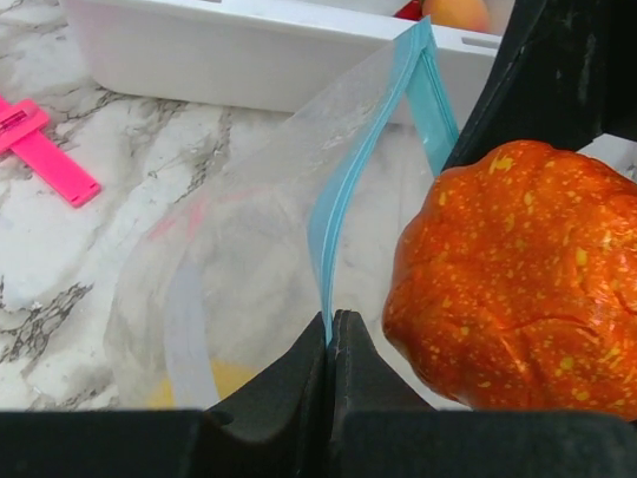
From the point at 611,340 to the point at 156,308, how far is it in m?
0.330

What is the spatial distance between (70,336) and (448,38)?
0.342 metres

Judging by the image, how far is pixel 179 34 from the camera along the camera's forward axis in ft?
1.193

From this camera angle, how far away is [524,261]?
0.113 meters

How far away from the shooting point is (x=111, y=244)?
40.2 cm

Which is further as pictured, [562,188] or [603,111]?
[603,111]

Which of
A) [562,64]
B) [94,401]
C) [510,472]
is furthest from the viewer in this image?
[94,401]

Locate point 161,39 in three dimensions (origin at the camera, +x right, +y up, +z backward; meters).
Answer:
(-0.109, 0.139, -0.371)

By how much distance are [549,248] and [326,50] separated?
306mm

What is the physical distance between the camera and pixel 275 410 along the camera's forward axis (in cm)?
7.7

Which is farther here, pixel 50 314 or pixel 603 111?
pixel 50 314

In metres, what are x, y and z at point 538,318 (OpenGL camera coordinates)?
(0.048, -0.017, -0.107)

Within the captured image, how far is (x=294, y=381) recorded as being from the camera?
9.1 centimetres

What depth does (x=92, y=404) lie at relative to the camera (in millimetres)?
356

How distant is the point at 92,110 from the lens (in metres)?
0.443

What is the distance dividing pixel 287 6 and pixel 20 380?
30.4 centimetres

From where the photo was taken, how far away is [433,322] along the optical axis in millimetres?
122

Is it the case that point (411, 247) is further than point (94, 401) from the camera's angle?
No

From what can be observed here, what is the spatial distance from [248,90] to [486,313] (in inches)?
14.36

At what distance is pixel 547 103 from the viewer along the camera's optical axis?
0.164 m

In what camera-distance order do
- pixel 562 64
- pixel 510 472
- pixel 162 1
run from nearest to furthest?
pixel 510 472 < pixel 562 64 < pixel 162 1

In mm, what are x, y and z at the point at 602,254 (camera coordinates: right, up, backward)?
(59, -3, -102)
